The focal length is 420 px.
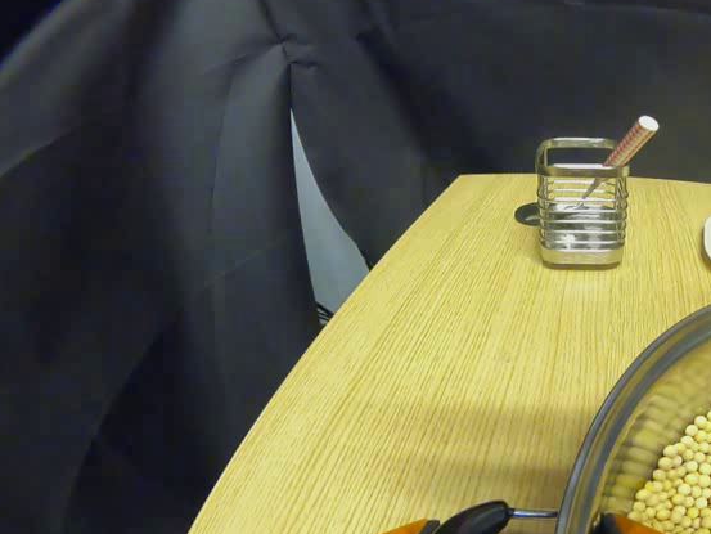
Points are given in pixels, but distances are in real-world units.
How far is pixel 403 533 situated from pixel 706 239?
1.160ft

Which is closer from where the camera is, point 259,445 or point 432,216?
point 259,445

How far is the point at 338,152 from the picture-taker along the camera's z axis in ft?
2.32

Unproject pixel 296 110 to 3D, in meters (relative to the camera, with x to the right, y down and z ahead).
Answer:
(-0.128, -0.314, 0.691)

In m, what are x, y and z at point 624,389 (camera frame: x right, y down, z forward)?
(0.089, 0.046, 0.111)

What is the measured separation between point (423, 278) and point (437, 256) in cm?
4.0

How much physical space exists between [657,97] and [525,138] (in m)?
0.21

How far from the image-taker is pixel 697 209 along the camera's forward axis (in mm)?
332

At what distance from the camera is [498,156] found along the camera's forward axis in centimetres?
58.7

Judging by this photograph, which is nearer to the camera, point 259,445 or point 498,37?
point 259,445

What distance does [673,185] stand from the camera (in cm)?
39.8

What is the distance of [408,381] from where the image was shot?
233 mm

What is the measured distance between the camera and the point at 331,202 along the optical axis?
782mm

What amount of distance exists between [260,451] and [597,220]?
295 millimetres

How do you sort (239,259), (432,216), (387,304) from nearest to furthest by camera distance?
(387,304) → (432,216) → (239,259)

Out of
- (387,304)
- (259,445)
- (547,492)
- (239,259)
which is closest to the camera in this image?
(547,492)

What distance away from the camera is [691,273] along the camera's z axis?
239 millimetres

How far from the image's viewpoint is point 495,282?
300 mm

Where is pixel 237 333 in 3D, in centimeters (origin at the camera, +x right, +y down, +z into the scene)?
(-21.3, 12.0, 69.6)

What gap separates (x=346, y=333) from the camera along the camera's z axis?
29.8 centimetres

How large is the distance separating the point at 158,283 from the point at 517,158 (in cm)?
58.4

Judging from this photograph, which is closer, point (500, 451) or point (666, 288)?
point (500, 451)

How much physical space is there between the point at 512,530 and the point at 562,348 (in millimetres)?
129
